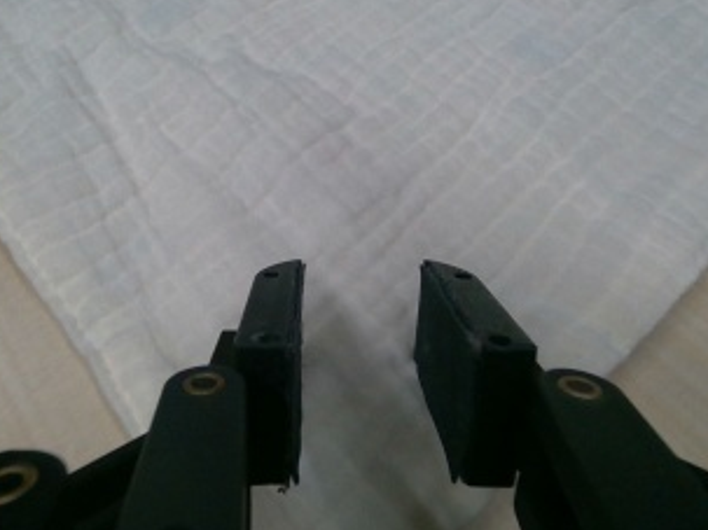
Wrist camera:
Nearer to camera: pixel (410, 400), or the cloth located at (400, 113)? Pixel (410, 400)
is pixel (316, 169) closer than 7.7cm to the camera No
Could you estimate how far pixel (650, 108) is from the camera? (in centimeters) Roughly 15cm
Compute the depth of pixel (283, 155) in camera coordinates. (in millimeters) Roughly 138mm
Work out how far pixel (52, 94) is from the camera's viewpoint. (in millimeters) Roughly 146mm
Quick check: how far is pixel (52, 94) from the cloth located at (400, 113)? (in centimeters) Roughly 10cm
